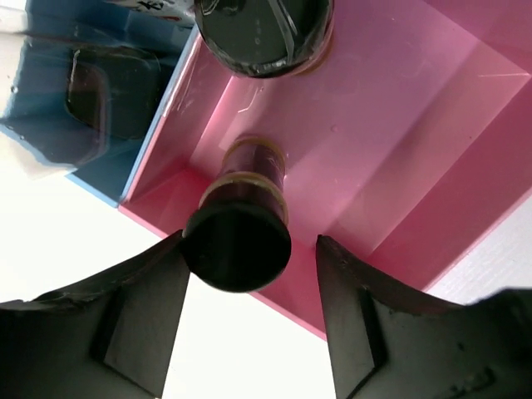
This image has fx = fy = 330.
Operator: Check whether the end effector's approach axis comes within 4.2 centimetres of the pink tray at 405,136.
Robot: no
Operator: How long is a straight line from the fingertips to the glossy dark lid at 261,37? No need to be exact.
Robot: approx. 9 centimetres
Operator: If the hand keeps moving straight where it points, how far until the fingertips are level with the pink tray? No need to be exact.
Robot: approx. 7 centimetres
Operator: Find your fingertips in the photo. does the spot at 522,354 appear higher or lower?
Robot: lower
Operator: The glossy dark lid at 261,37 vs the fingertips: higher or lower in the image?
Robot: higher
